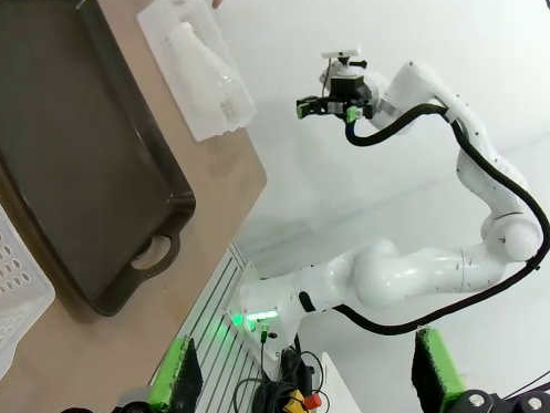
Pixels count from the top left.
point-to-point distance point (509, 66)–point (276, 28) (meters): 0.9
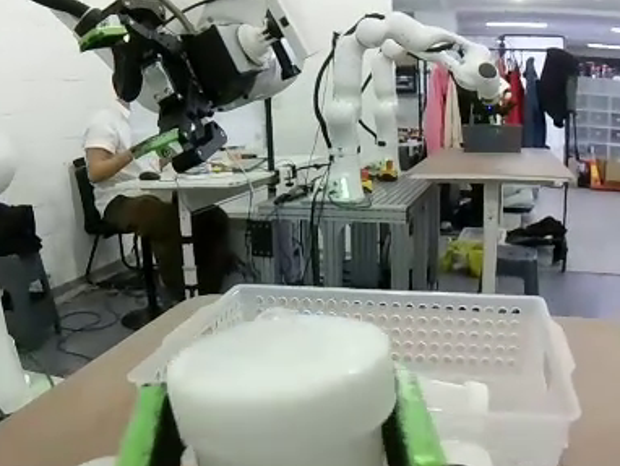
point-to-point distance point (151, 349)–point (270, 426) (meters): 0.5
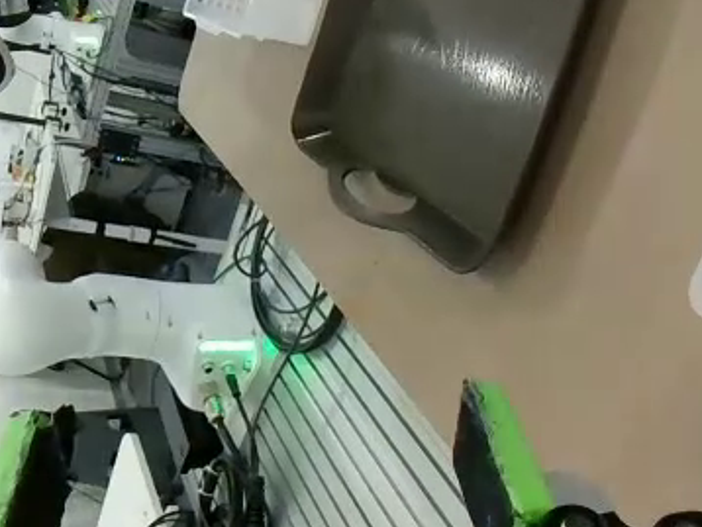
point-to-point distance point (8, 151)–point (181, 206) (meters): 1.0
